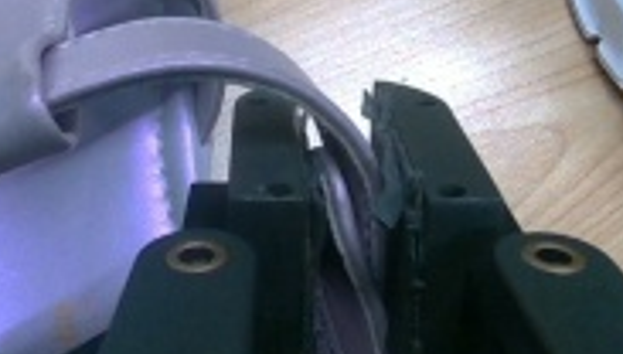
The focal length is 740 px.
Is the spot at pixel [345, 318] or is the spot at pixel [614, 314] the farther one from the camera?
the spot at pixel [345, 318]
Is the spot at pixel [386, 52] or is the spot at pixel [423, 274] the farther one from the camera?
the spot at pixel [386, 52]
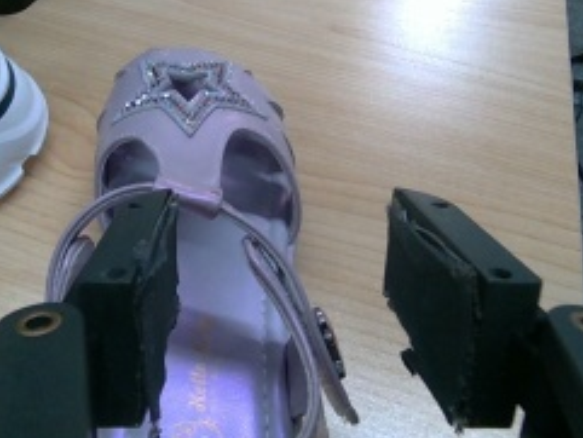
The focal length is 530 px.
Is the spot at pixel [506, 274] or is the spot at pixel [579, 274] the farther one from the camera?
the spot at pixel [579, 274]
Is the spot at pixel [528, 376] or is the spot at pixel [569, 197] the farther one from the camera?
the spot at pixel [569, 197]
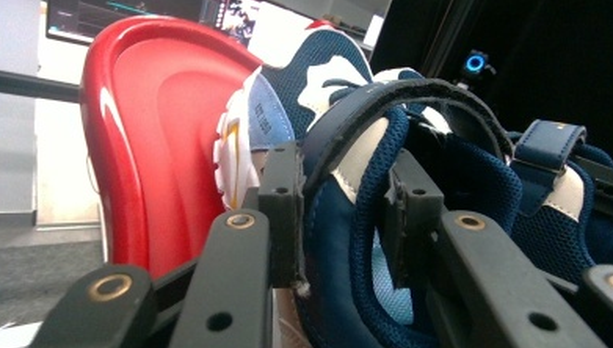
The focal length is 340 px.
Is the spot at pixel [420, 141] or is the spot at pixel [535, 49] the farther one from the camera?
the spot at pixel [535, 49]
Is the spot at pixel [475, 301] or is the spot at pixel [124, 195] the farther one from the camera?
the spot at pixel [124, 195]
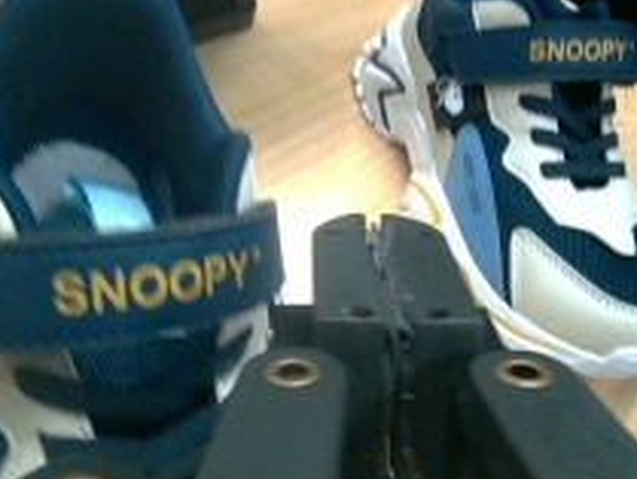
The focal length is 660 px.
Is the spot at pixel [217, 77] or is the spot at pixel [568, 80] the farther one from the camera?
the spot at pixel [217, 77]
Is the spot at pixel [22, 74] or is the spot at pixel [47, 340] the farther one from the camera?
the spot at pixel [22, 74]
